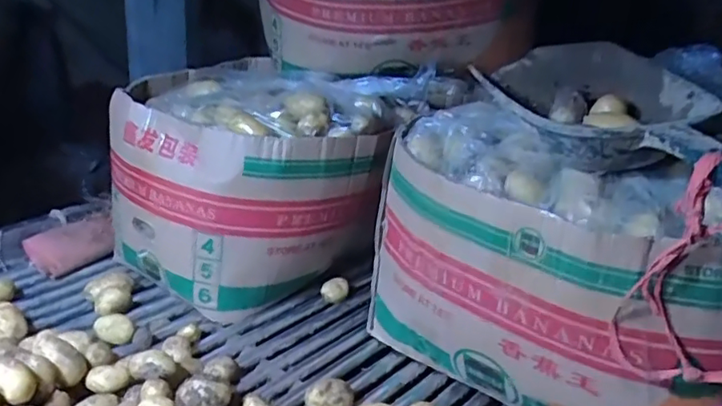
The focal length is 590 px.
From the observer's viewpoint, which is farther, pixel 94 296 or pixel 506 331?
pixel 94 296

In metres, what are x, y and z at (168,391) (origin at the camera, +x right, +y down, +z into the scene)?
(-0.203, 0.199, 0.618)

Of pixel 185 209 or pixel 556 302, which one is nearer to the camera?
pixel 556 302

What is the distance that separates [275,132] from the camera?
2.385ft

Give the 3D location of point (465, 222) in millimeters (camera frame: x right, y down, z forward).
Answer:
(97, 18, 555)

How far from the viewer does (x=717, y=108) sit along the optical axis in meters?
0.51

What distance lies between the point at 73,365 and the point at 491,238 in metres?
0.45

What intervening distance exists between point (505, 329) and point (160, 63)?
831 mm

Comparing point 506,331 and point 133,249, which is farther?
point 133,249

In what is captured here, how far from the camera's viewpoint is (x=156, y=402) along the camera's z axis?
1.867 feet

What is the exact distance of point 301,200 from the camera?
74.3cm

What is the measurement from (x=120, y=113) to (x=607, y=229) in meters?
0.62

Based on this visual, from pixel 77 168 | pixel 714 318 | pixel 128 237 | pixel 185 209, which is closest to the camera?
pixel 714 318

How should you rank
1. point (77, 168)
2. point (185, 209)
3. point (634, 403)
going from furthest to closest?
point (77, 168), point (185, 209), point (634, 403)

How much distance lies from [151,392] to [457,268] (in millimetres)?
336

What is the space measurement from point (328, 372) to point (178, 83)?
53.4 centimetres

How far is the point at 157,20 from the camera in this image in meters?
1.07

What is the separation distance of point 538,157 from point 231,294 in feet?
1.41

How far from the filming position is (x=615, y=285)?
47.2 cm

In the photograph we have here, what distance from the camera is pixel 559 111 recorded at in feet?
1.95

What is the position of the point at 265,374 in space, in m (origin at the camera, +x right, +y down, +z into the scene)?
(-0.114, 0.205, 0.704)

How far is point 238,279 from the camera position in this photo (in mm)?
770

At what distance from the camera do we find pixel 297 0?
879 mm
